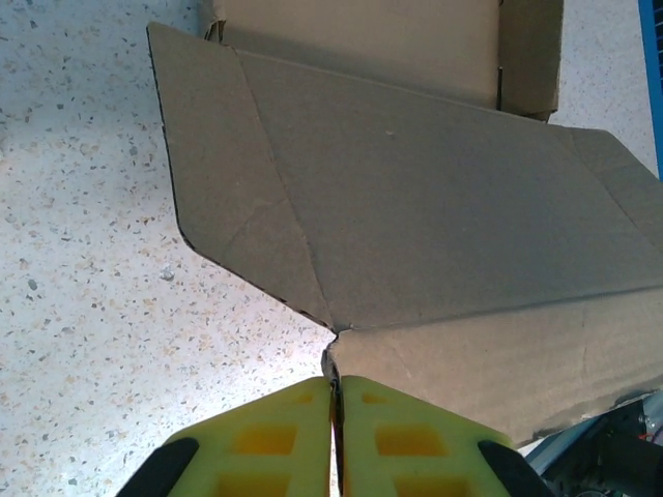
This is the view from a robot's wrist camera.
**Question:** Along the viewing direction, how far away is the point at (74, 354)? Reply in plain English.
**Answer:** From the viewpoint of this photo, the point at (74, 354) is 20.8 centimeters away.

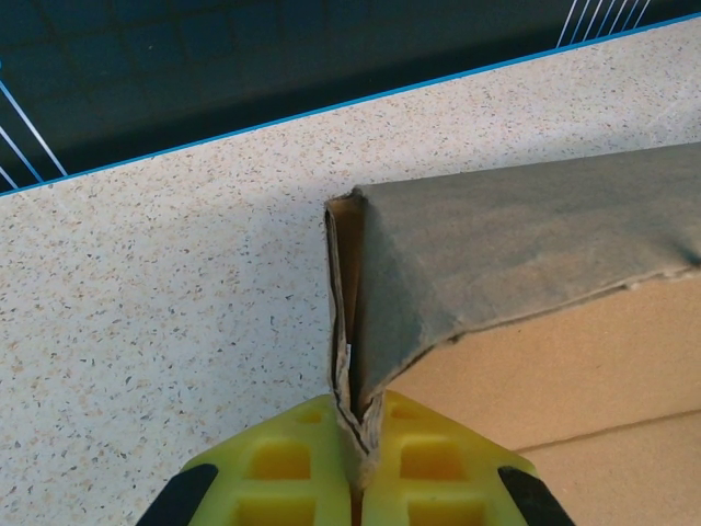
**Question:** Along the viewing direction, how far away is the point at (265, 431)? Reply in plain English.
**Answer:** From the viewpoint of this photo, the point at (265, 431) is 7.3 centimeters away.

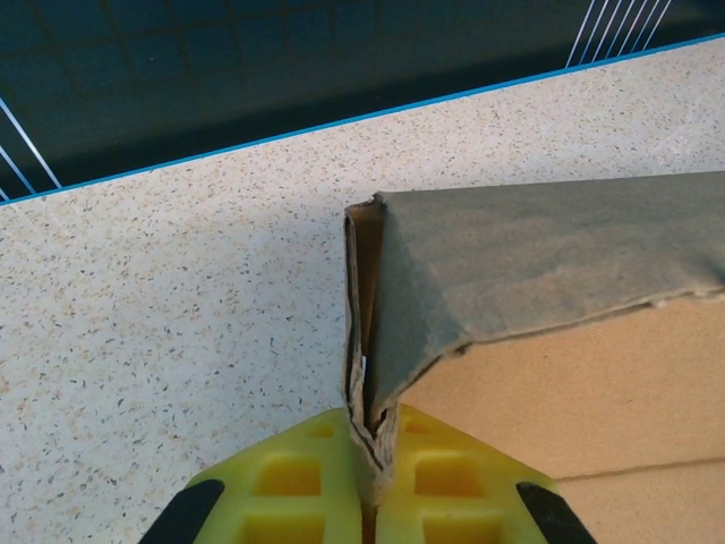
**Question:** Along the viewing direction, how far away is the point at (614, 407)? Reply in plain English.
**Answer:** From the viewpoint of this photo, the point at (614, 407) is 18.4 centimeters away.

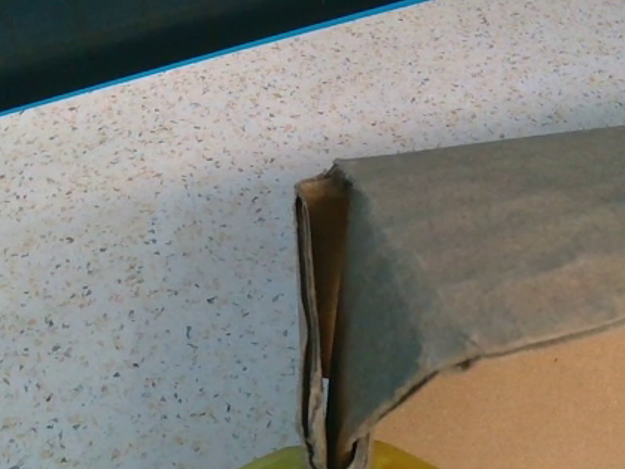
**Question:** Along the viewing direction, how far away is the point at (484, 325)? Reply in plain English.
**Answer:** From the viewpoint of this photo, the point at (484, 325) is 6.0 centimeters away.

